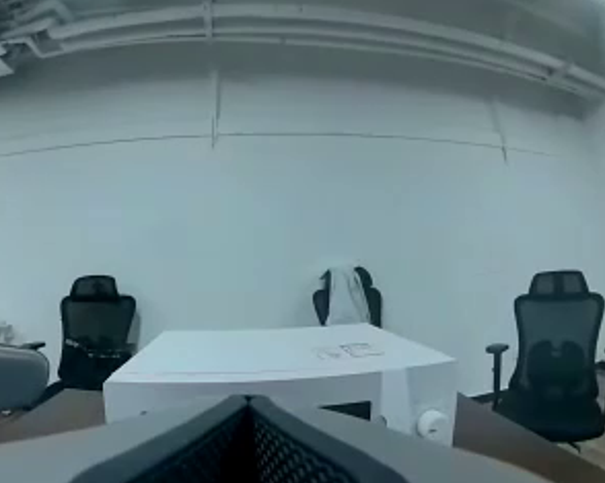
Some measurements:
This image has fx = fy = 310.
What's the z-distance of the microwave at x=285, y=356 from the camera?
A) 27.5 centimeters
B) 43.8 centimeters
B)
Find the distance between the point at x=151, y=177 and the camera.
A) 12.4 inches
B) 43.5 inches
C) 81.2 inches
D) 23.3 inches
C)
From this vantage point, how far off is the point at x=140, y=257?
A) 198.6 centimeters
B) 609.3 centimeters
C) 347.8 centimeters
A)
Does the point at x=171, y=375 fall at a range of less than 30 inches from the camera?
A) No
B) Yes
B)
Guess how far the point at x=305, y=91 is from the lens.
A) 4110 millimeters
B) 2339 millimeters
B)
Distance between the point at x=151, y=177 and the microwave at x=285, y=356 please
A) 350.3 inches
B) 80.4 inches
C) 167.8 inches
B)
